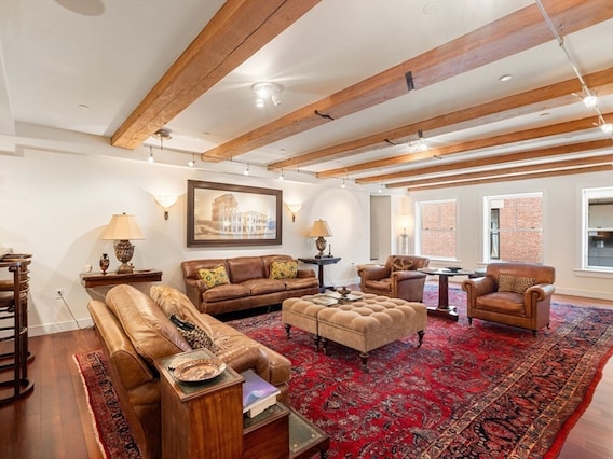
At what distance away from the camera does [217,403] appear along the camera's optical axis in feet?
4.14

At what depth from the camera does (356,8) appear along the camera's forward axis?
1.75m

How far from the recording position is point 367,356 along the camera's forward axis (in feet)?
9.68

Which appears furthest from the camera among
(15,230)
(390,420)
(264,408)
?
(15,230)

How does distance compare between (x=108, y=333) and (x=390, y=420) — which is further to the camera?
(x=390, y=420)

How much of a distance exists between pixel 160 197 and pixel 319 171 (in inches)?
130

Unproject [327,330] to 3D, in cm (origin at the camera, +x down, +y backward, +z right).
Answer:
(104, -325, 22)

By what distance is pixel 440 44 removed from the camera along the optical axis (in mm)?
2077

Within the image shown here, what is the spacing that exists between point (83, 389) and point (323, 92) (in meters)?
3.26

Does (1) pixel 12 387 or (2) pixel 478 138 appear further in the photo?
(2) pixel 478 138

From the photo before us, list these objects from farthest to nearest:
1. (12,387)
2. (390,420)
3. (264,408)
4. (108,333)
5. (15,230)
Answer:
(15,230)
(12,387)
(390,420)
(108,333)
(264,408)

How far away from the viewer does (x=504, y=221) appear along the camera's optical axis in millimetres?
7274

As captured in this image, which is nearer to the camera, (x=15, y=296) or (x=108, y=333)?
(x=108, y=333)

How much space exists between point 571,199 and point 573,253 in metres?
1.08

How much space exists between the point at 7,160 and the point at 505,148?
262 inches

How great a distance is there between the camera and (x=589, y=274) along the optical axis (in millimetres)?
5985

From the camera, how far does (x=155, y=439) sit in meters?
1.62

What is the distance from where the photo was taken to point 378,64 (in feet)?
7.70

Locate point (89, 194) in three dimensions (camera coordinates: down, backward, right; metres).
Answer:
(-0.48, -4.32, -2.96)

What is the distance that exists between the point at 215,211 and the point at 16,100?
9.17ft

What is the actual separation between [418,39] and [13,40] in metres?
2.64

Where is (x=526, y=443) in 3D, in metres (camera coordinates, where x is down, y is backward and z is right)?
(1.32, -1.92, 1.36)

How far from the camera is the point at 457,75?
2.45 metres
